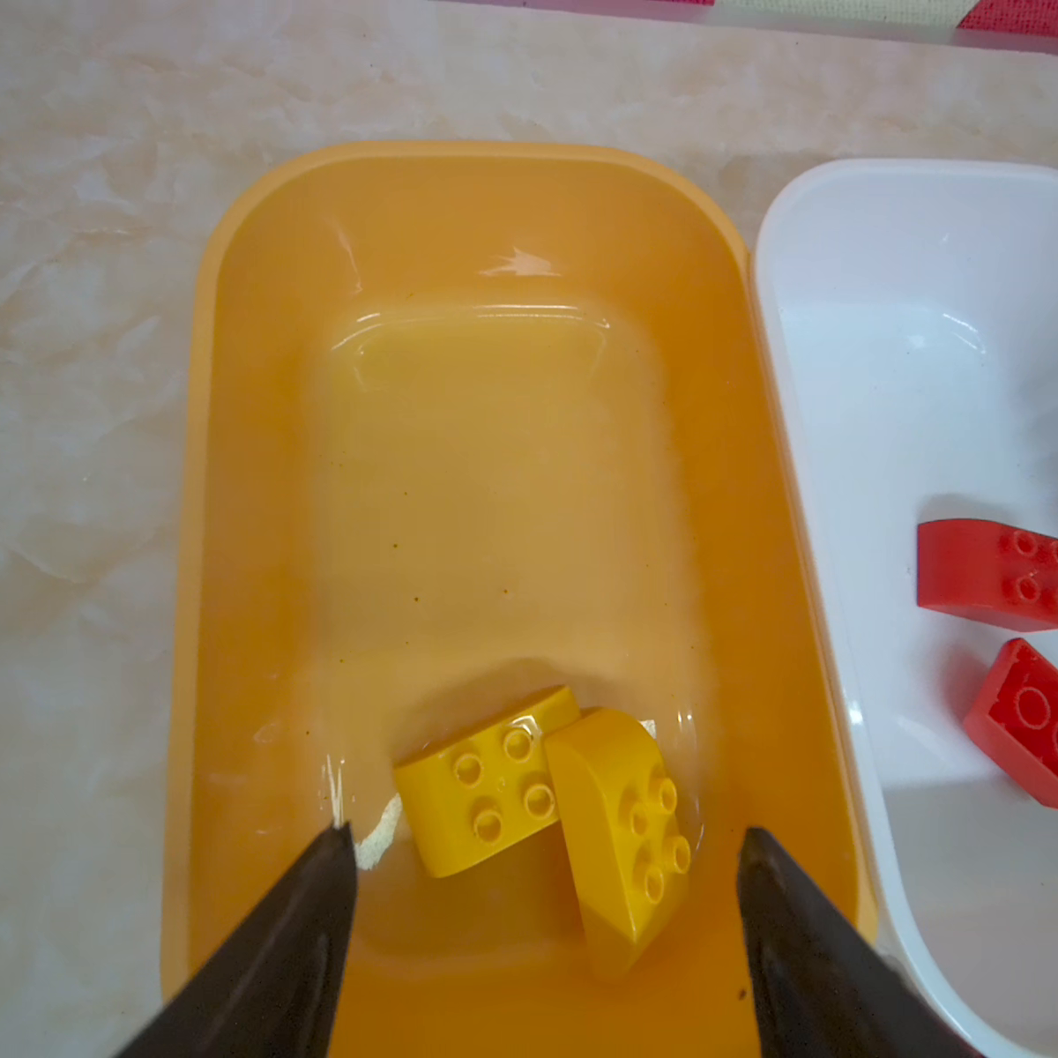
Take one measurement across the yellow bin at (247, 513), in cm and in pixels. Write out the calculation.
Actual size: about 16.1 cm
Edges: (178, 599), (814, 599)
Size in the image = 814 - 178 = 636 px
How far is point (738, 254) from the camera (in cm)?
18.3
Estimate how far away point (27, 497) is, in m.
0.206
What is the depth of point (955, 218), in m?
0.219
